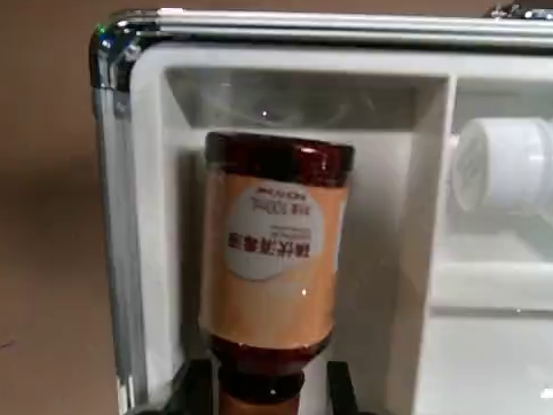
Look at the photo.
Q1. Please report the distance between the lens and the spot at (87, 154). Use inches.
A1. In camera coordinates, the spot at (87, 154) has a depth of 9.5 inches.

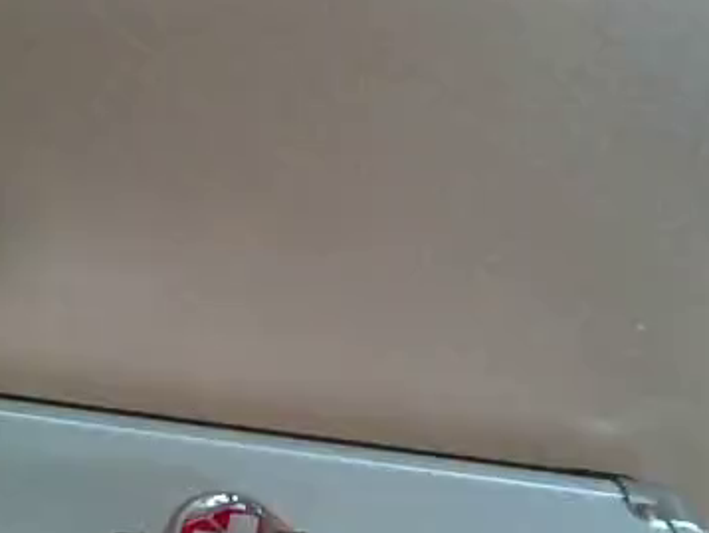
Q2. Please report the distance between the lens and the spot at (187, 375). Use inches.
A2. In camera coordinates, the spot at (187, 375) has a depth of 8.7 inches.

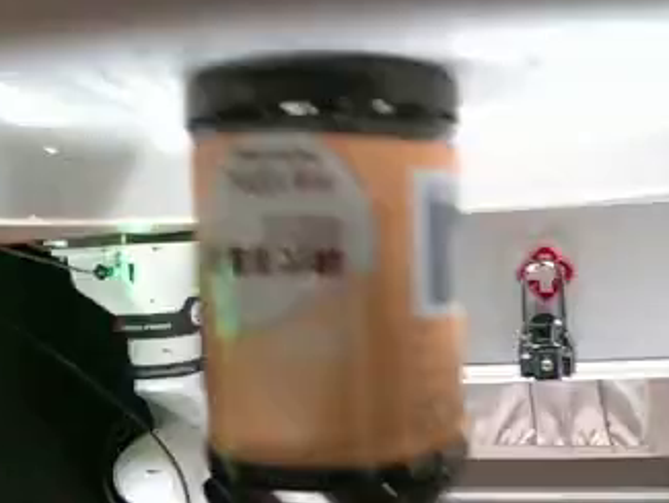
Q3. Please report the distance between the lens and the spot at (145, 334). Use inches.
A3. In camera coordinates, the spot at (145, 334) has a depth of 47.7 inches.

